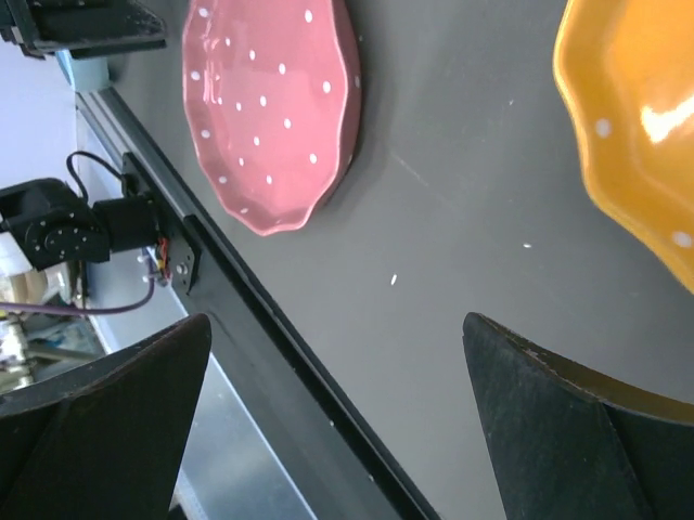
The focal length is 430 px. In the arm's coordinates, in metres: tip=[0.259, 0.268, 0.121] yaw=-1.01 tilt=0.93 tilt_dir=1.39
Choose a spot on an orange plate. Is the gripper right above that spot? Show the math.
Orange plate: at (622, 51)
Going straight down, the gripper lands at: (482, 260)
Error right in the picture: about 0.052 m
Error up in the picture: about 0.092 m
Picture right, in the arm's axes = (cos(yaw), sin(yaw)) = (cos(-1.01), sin(-1.01)) = (0.532, -0.847)
Picture up, in the arm's axes = (-sin(yaw), cos(yaw)) = (0.847, 0.532)
Move = error right * picture right + error up * picture up = 0.052 * (0.532, -0.847) + 0.092 * (0.847, 0.532) = (0.106, 0.005) m
Goal = tip + move = (0.259, 0.268) + (0.106, 0.005) = (0.365, 0.273) m
Length of the move = sqrt(0.106^2 + 0.005^2) = 0.106 m
Lined up (within 0.02 m)? 0.106 >= 0.02, so no
